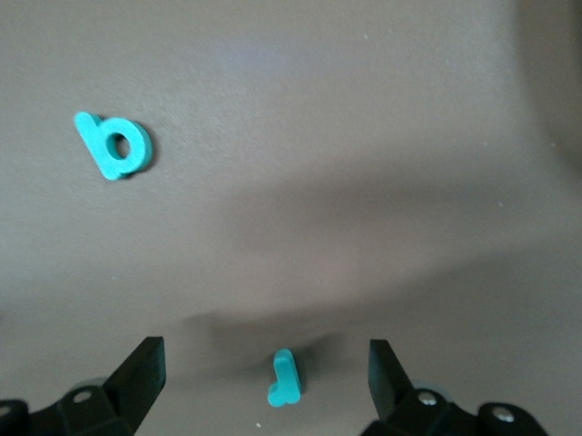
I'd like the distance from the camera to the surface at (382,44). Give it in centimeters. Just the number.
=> 15.0
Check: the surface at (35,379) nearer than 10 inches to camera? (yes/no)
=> Yes.
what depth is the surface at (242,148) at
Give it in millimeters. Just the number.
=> 159
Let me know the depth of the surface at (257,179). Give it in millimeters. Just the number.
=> 161
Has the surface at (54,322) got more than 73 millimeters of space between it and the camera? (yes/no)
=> Yes.
